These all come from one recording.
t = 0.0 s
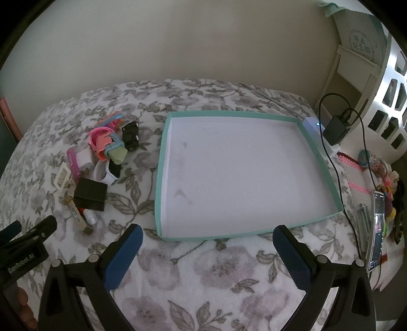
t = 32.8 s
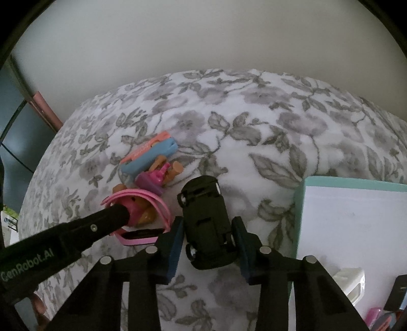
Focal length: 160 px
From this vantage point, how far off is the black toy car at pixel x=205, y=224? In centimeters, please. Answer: About 10.8 cm.
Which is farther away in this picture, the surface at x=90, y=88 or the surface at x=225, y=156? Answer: I'd go with the surface at x=90, y=88.
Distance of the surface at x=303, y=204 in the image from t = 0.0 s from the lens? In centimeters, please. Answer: Approximately 22.6 cm.
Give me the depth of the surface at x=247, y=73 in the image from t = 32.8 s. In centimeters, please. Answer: 25.0 cm or so.
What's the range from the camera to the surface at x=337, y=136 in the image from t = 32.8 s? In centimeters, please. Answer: About 14.2 cm.
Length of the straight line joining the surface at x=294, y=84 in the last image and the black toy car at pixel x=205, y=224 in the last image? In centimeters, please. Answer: Around 27.1 cm.
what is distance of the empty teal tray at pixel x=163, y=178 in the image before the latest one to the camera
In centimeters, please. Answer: Around 23.4 cm.
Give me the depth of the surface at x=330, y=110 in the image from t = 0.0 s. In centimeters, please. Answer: Estimated at 39.5 cm.
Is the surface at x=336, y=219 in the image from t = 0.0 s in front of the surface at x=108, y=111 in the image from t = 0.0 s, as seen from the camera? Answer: Yes
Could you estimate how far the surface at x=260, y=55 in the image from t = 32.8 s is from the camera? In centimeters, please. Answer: The depth is 24.7 cm.
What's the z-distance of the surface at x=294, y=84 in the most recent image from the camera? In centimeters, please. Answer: It's 20.8 cm away.
